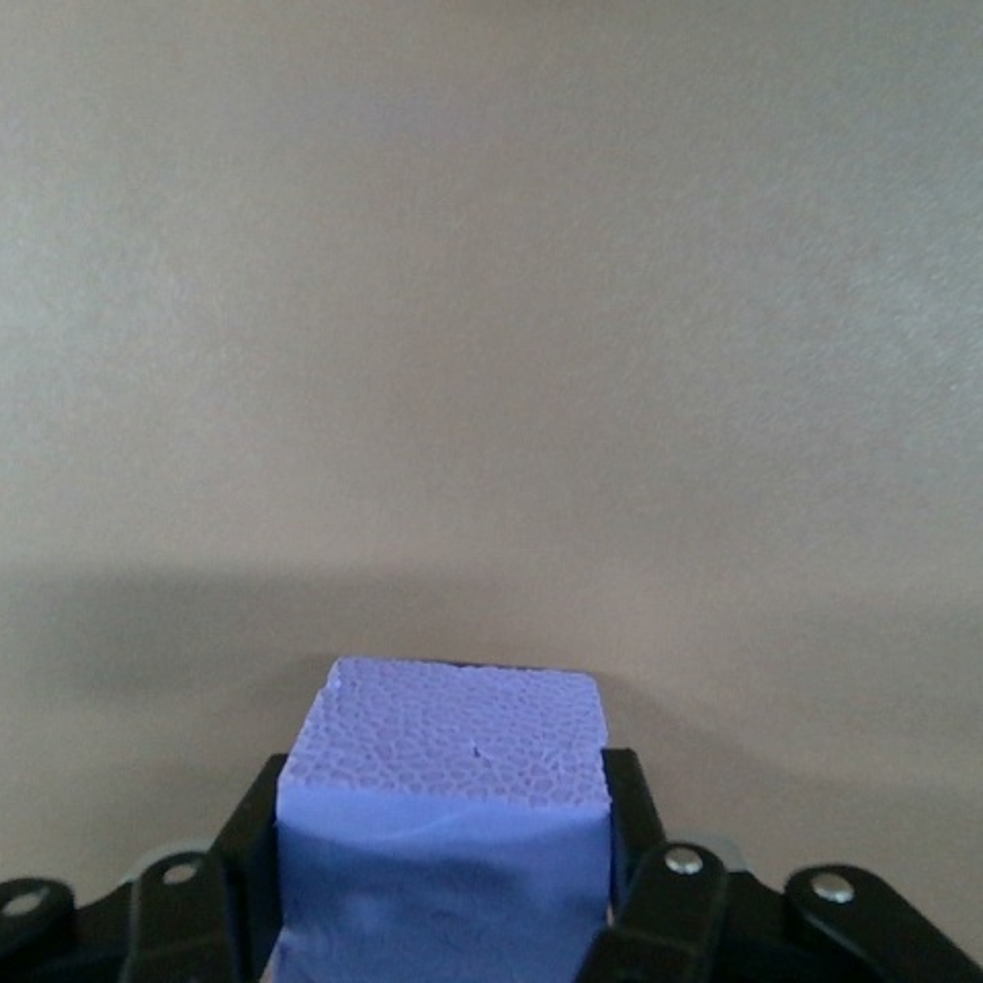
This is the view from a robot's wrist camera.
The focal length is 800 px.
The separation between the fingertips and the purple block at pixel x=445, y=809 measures 3.3 centimeters.
